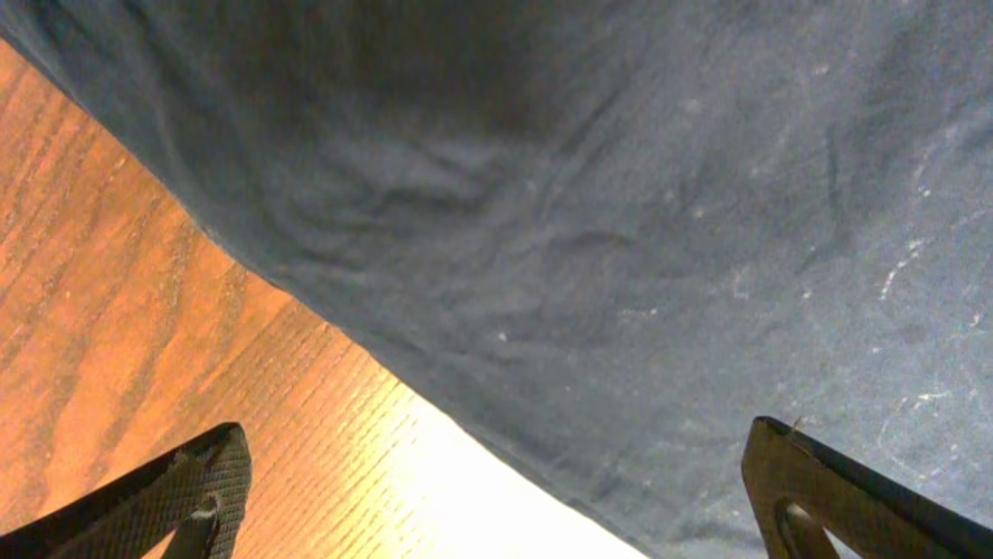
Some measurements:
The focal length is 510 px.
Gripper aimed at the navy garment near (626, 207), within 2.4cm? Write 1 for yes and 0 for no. 0
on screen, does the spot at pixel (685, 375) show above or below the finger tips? above
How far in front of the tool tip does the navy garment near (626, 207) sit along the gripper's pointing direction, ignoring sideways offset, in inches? 4.1
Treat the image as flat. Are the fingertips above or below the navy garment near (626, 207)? below
